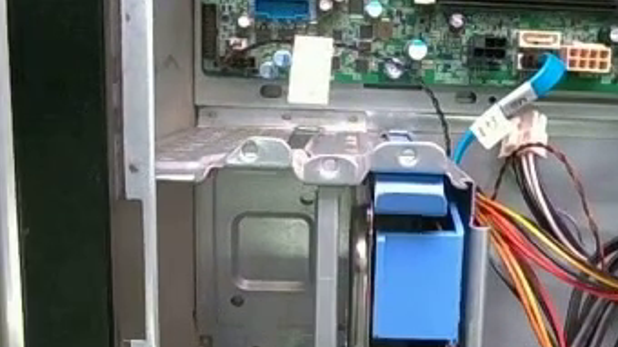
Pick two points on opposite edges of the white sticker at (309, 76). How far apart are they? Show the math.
Actual span ≈ 2.3 cm
Edges: (308, 102), (313, 37)
Apparent span = √((313 − 308)² + (102 − 37)²) = 65 px
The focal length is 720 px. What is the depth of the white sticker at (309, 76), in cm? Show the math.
Distance = focal length × actual span ÷ apparent span = 720 × 2.3 ÷ 65 = 25.5 cm
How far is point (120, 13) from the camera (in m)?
0.149
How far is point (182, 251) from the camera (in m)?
0.298
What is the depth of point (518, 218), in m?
0.267
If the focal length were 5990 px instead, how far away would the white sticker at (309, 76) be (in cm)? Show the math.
Distance = focal length × actual span ÷ apparent span = 5990 × 2.3 ÷ 65 = 212.0 cm
